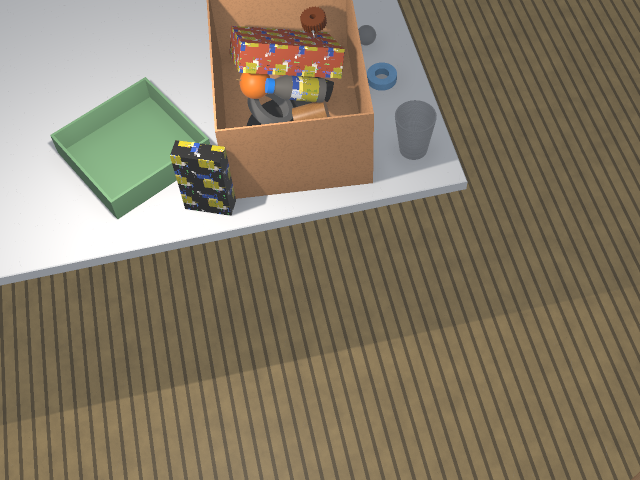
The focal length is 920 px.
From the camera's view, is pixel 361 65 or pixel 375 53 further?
pixel 375 53

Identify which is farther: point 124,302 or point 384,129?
point 124,302

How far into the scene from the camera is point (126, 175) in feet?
6.39

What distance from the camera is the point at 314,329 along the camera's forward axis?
2461mm

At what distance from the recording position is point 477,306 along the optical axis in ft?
8.13

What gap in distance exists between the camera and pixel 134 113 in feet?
6.70

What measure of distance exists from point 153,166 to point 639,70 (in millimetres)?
1708

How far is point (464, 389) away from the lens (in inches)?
92.55

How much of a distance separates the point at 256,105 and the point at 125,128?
0.31 m

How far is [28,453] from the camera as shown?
90.76 inches

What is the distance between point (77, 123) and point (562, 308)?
134.1 cm

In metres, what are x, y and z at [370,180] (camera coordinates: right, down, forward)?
(0.105, -0.123, 1.906)

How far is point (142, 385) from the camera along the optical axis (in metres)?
2.39

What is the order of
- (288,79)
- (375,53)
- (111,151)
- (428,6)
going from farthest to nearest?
(428,6) > (375,53) > (111,151) > (288,79)

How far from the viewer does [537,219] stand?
2623mm

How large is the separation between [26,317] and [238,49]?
110.1 cm

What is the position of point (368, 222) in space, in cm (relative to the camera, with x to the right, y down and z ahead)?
(13.9, -5.0, 264.1)
